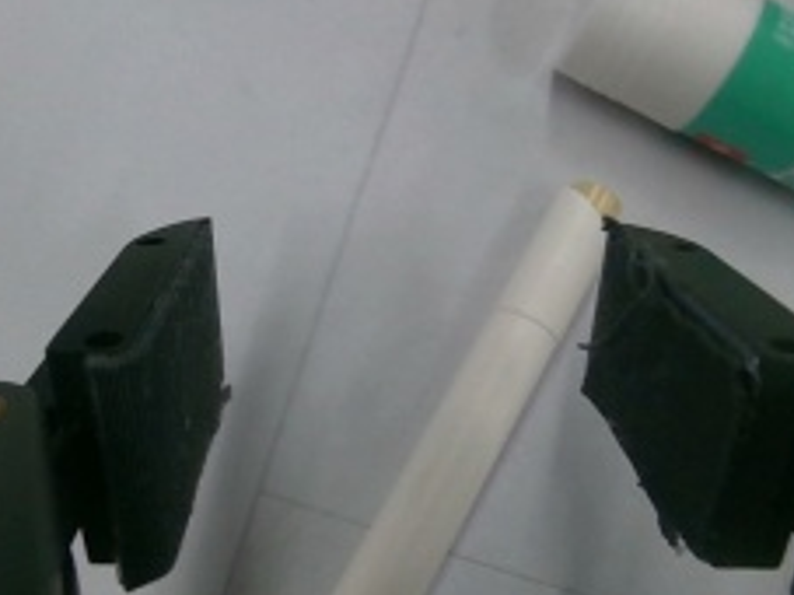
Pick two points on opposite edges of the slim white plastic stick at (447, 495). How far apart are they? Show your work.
Physical size ≈ 1.3 cm
Opposite edges: (404, 471), (471, 509)
Size in pixels = √((471 - 404)² + (509 - 471)²) = 77 px
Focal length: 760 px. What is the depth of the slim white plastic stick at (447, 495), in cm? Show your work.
Distance from the camera = focal length · physical size / size in pixels = 760 · 1.3 / 77 = 12.8 cm
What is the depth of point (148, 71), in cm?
14.2
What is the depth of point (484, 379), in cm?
12.8
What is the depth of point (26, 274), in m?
0.133
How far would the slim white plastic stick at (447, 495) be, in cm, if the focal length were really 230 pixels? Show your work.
Distance from the camera = focal length · physical size / size in pixels = 230 · 1.3 / 77 = 3.9 cm
